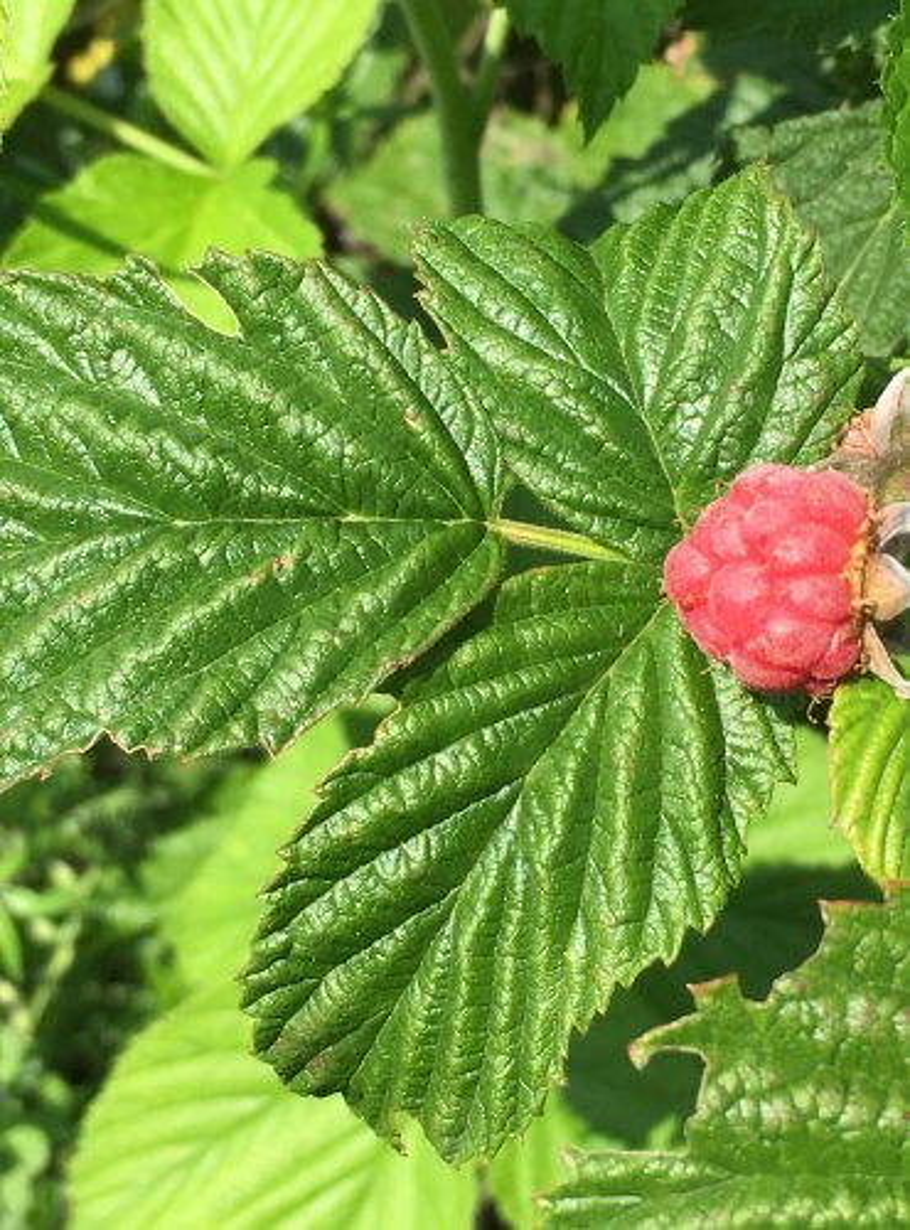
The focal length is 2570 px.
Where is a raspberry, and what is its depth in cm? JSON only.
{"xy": [775, 576], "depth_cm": 18.7}
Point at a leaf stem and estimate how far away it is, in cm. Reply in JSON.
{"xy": [124, 131], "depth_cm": 29.0}
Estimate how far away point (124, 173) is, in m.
0.283
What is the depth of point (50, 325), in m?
0.202
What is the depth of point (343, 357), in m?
0.205
